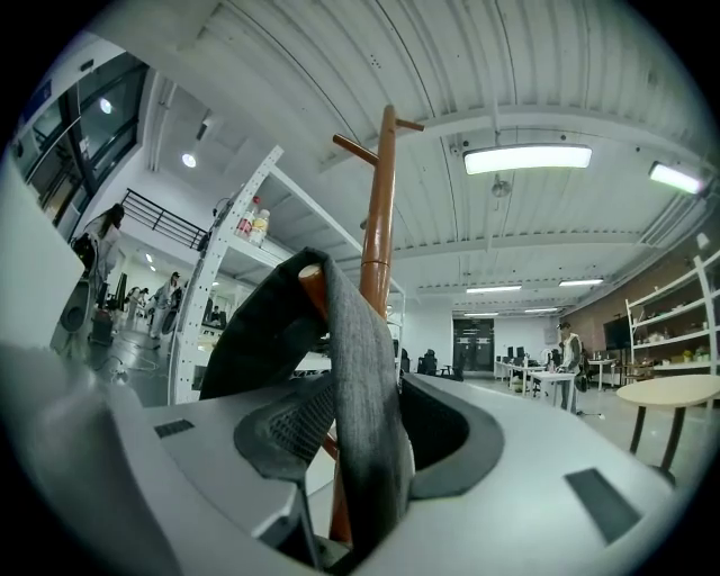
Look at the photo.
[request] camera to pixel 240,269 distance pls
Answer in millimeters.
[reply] 809 mm, roughly.
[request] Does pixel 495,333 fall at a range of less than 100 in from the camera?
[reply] No
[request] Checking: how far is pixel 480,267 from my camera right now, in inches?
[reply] Estimated at 122.8 in.
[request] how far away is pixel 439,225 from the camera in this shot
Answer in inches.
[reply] I'd say 91.8 in.
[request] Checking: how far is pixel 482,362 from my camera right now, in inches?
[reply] Maybe 188.6 in.
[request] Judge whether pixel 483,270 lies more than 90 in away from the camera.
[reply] Yes
